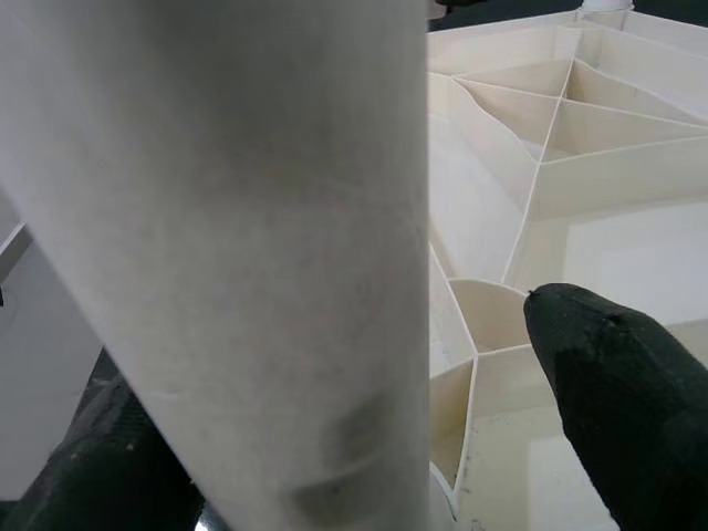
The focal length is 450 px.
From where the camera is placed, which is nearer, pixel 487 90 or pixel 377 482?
pixel 377 482

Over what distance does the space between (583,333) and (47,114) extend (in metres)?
0.080

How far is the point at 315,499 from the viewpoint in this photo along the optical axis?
64mm

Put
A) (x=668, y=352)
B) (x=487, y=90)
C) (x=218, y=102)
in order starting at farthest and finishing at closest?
(x=487, y=90)
(x=668, y=352)
(x=218, y=102)

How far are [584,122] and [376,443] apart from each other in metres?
0.291

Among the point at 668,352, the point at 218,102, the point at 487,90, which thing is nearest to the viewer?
the point at 218,102

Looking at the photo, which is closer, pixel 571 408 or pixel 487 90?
pixel 571 408

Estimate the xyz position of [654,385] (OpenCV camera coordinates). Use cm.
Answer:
(4.1, 1.6, 6.2)

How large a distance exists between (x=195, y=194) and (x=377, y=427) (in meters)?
0.039

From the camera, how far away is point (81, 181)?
46mm

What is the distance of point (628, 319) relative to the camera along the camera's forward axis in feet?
0.235

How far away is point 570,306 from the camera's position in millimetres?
83

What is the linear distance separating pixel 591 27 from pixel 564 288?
0.454 metres

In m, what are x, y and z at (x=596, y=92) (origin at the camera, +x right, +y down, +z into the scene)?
(0.177, -0.135, 0.333)

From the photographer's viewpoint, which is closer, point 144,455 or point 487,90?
point 144,455

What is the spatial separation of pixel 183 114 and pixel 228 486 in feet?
0.167

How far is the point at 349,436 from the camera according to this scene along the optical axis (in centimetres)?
6.1

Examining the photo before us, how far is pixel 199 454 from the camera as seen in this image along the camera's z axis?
0.062m

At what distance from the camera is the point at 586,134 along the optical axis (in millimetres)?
285

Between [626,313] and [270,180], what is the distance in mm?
61

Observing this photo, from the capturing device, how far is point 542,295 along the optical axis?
92mm

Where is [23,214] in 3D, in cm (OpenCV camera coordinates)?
(-3.9, -0.7, 5.2)

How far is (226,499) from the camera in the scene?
0.067m
